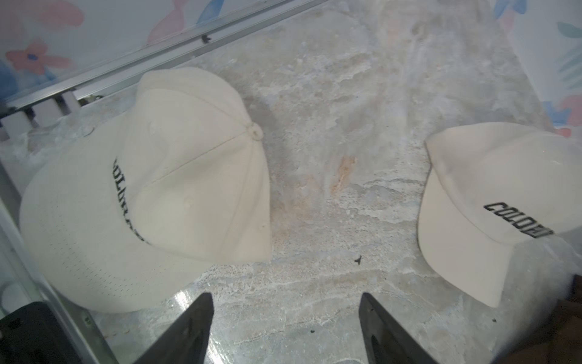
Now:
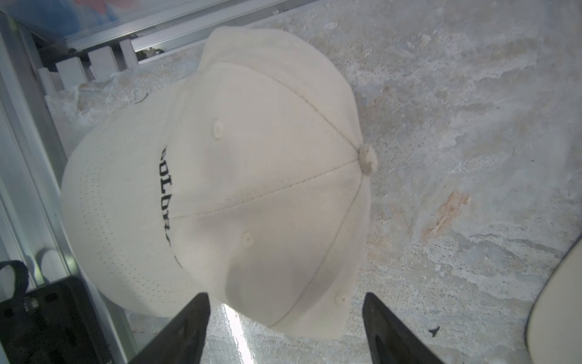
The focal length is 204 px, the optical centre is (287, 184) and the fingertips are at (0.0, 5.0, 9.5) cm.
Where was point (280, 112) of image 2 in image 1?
[194, 113]
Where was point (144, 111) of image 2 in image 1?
[92, 140]
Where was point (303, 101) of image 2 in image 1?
[205, 102]
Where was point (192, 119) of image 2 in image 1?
[135, 130]
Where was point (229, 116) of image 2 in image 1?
[161, 121]
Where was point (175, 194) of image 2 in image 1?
[128, 186]
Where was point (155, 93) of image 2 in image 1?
[100, 126]
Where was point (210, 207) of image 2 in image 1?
[155, 177]
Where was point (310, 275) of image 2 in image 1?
[233, 208]
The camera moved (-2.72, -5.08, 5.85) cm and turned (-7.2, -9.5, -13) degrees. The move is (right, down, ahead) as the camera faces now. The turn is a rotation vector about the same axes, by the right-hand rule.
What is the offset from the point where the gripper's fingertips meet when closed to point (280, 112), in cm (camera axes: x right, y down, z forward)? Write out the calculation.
Match in image 1: (194, 113)
Lens distortion: small
Without the rotation = (194, 113) rotated by (7.2, 9.5, 13) degrees = (249, 72)
Parallax in y = 72 − 112 = -40 px
Pixels from centre = 72 − 184 = -112 px
Depth = (focal length × move down − pixels from centre × move ahead) ÷ parallax = (204 × (-5.08) − (-112) × 5.85) ÷ (-40) = (-1036.32 − (-655.2)) ÷ (-40) = -381.12 ÷ (-40) = 9.5 cm
Right of the camera ≈ -0.3 cm
Down from the camera ≈ -3.2 cm
From the fingertips = (right, down, depth) − fingertips = (-0.3, -3.2, 9.5) − (0.0, 5.0, 9.5) = (-0.3, -8.2, 0.0) cm
Between the fingers? no
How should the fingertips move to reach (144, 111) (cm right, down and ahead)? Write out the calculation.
Match in image 1: (92, 140)
Lens distortion: small, but non-square pixels can throw off triangulation
Depth ≈ 15.4 cm
Right of the camera ≈ -10.8 cm
Down from the camera ≈ -5.2 cm
From the fingertips = (right, down, depth) − fingertips = (-10.8, -5.2, 15.4) − (0.0, 5.0, 9.5) = (-10.8, -10.2, 5.9) cm
Between the fingers? no
